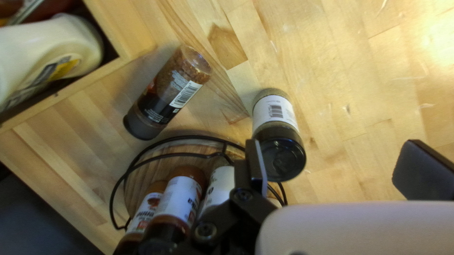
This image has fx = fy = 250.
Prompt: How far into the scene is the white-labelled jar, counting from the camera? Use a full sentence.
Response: The camera is separated from the white-labelled jar by 22.1 centimetres.

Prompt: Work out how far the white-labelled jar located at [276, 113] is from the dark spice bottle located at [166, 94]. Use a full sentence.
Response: The straight-line distance between the white-labelled jar and the dark spice bottle is 11.1 centimetres.

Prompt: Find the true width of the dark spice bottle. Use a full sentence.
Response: To grasp the dark spice bottle, the gripper must open about 4.0 centimetres.

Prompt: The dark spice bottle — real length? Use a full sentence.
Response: The true length of the dark spice bottle, not its pixel size, is 11.6 centimetres.

